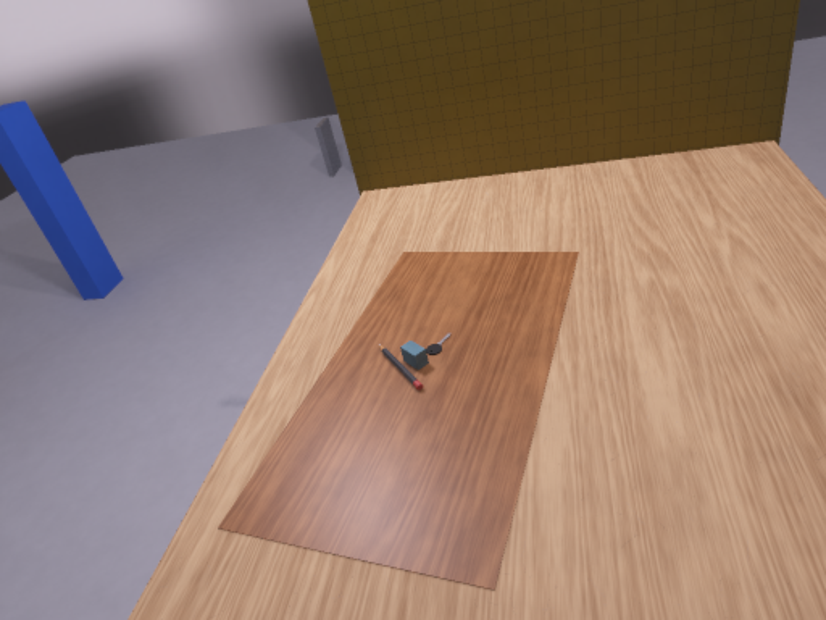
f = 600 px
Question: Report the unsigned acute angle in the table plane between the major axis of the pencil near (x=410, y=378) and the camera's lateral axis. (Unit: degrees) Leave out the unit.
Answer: 60

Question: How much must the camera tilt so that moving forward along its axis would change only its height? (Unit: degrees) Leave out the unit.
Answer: 57

